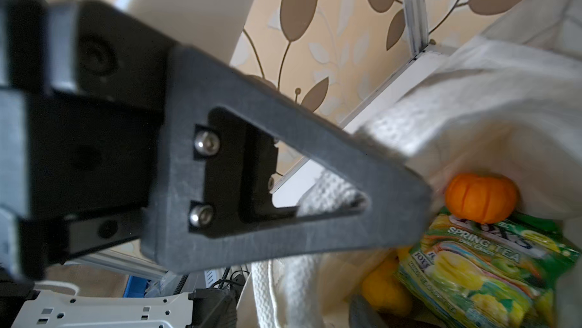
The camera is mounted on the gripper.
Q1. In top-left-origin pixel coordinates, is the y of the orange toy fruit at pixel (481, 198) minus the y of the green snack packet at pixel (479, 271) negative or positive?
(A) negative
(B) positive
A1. A

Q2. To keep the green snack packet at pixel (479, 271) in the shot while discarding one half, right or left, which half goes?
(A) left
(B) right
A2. A

